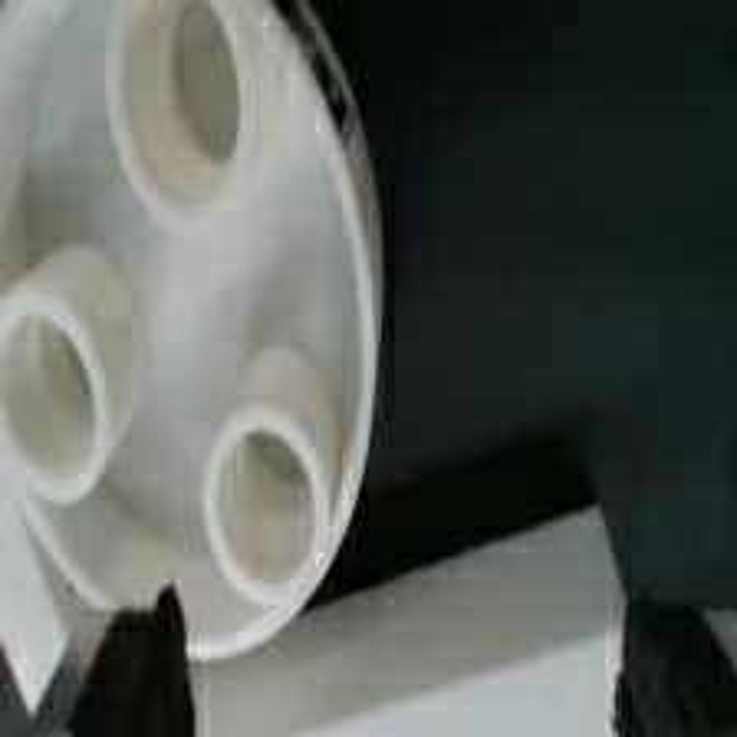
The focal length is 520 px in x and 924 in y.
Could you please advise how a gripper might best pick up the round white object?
It would be sensible to grip it gently by its outer rim, keeping it level.
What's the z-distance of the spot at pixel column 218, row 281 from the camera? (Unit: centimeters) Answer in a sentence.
The spot at pixel column 218, row 281 sits about 14.2 cm away.
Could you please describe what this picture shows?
It shows a white round-rimmed object with three hollow cylindrical tubes inside it, next to a plain white block-like shape on a dark surface, with dark gripper parts at the bottom edge.
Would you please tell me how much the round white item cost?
I'm sorry, but I can't tell its price from a photo.
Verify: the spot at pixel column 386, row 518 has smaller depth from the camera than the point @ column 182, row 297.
No
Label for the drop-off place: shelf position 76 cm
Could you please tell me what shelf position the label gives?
The label gives a shelf position of 76 cm.
